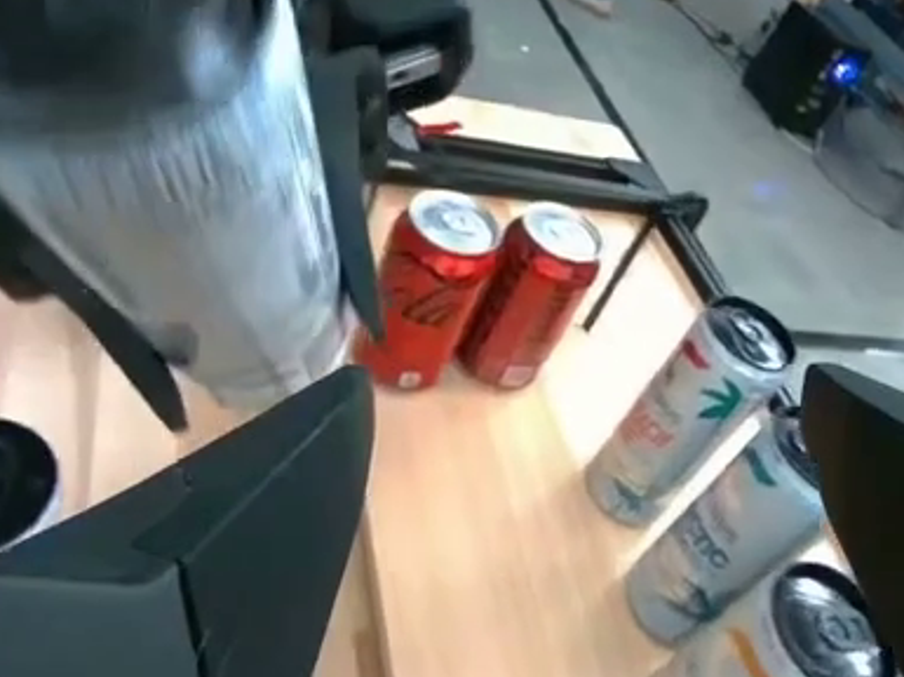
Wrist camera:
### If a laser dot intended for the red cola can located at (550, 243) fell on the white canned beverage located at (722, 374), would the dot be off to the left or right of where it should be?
Right.

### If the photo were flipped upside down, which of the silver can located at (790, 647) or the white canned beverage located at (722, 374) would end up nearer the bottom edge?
The white canned beverage.

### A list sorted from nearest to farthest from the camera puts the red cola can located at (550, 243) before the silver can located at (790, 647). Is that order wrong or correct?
Wrong.

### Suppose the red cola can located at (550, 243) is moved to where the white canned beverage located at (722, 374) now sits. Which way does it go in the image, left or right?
Right.

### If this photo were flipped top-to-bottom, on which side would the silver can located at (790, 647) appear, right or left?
Right.

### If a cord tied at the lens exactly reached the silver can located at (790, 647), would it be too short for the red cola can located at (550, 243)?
Yes.

